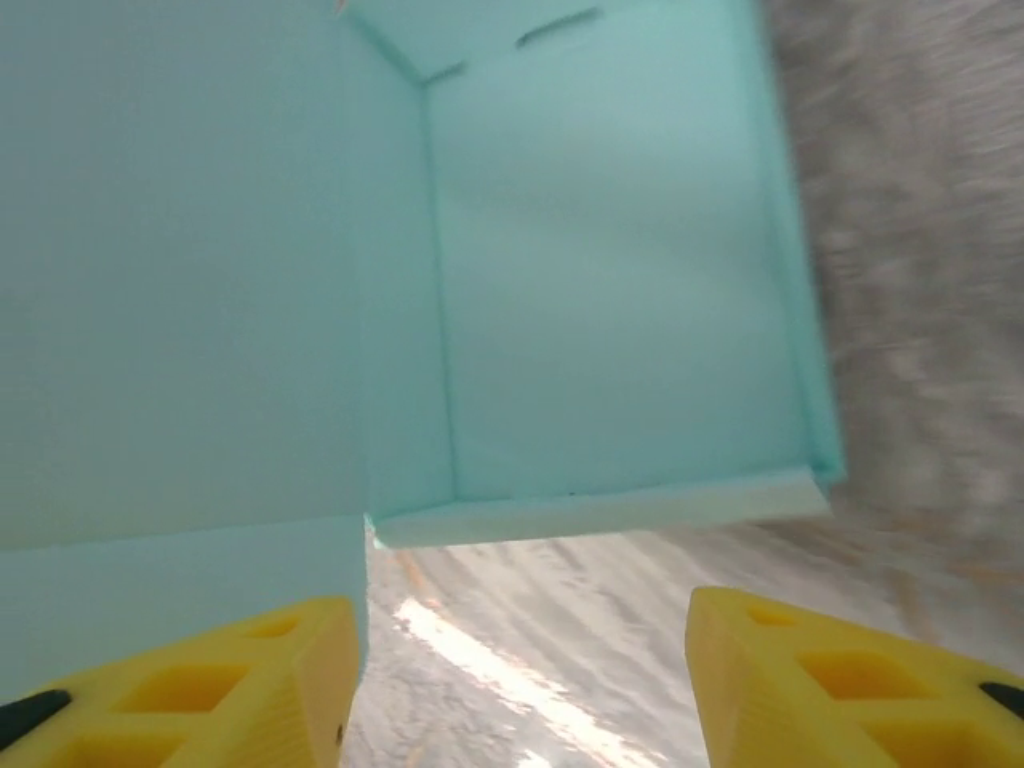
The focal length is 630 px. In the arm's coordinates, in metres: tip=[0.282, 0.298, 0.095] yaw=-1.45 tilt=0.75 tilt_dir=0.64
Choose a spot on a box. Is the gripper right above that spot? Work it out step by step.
Box: at (608, 272)
Going straight down, the gripper lands at: (646, 569)
Gap right in the picture ~ -0.005 m
Gap up in the picture ~ 0.081 m
Picture right, in the arm's axes = (cos(yaw), sin(yaw)) = (cos(-1.45), sin(-1.45)) = (0.121, -0.993)
Picture up, in the arm's axes = (-sin(yaw), cos(yaw)) = (0.993, 0.121)
Move = gap right * picture right + gap up * picture up = -0.005 * (0.121, -0.993) + 0.081 * (0.993, 0.121) = (0.080, 0.015) m
Goal = tip + move = (0.282, 0.298) + (0.080, 0.015) = (0.362, 0.313) m
Length of the move = sqrt(0.080**2 + 0.015**2) = 0.081 m
Lined up (within 0.02 m)? 0.081 >= 0.02, so no
